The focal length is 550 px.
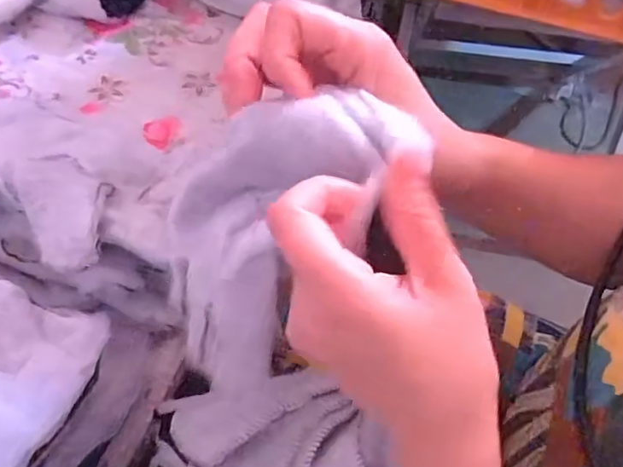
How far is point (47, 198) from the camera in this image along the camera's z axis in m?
0.366

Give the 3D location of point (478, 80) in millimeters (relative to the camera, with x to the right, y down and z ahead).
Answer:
(348, -320, 1182)

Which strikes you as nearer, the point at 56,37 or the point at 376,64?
the point at 376,64

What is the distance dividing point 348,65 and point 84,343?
0.239 metres

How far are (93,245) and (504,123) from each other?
1.049 meters

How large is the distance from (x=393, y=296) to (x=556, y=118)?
114.1cm

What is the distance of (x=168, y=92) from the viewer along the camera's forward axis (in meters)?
0.599

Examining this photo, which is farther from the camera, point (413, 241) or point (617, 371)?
point (617, 371)

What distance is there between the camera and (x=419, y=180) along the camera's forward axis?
0.219m

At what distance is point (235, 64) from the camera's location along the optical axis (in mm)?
251

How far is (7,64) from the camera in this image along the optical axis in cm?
60.2

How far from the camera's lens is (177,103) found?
592 mm

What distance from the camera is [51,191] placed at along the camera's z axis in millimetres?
370

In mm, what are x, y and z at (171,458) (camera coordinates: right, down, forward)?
(-87, 140, 336)

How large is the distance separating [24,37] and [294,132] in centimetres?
52.9

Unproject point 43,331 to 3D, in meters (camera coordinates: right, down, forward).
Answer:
(-0.178, 0.065, 0.357)

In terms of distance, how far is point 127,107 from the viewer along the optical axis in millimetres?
581

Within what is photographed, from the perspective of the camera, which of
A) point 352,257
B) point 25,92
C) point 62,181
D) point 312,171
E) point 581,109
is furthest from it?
point 581,109

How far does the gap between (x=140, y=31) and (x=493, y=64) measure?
0.777 metres

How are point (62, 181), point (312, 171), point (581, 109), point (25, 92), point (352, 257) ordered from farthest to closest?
point (581, 109)
point (25, 92)
point (62, 181)
point (312, 171)
point (352, 257)

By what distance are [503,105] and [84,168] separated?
1.005 m

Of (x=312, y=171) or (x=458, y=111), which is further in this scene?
(x=458, y=111)

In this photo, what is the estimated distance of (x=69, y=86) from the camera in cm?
59.7
